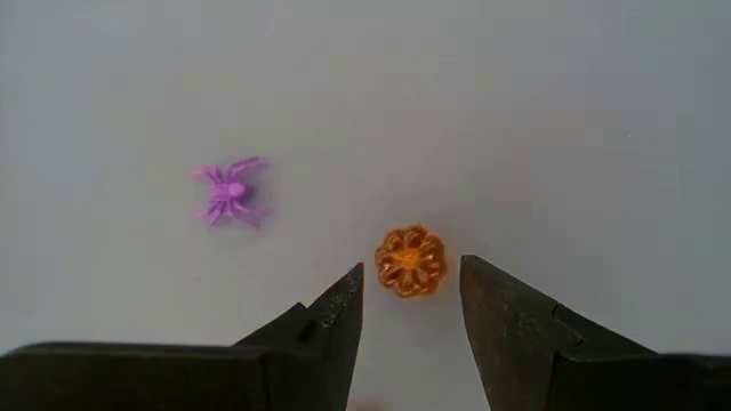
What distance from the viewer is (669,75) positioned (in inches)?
4.47

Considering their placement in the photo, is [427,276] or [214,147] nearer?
[427,276]

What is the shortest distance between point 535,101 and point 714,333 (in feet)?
0.284

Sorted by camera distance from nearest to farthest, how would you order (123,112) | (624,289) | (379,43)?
(624,289) → (379,43) → (123,112)

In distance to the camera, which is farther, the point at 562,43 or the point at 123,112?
the point at 123,112

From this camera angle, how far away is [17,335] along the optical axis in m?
0.158

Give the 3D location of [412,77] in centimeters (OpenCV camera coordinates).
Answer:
(1.5, -4.6, 13.0)

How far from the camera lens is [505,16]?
125mm

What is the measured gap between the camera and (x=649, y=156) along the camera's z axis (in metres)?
0.113

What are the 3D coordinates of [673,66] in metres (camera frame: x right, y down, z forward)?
(0.094, -0.044, 0.113)

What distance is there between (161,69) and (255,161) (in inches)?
2.36

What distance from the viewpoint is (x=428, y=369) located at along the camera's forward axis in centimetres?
12.2

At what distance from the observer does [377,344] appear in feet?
0.414

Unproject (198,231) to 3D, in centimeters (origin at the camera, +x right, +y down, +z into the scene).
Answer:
(-6.6, 0.9, 14.3)

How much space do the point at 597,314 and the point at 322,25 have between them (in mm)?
136

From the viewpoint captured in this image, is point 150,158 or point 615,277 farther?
point 150,158

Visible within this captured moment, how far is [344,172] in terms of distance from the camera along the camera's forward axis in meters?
0.132

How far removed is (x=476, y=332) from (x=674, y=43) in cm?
10.9

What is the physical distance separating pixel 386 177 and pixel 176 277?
9.1 cm

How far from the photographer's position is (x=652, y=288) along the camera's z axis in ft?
0.362

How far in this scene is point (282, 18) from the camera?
0.142 meters

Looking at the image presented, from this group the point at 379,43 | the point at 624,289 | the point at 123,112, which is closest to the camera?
the point at 624,289
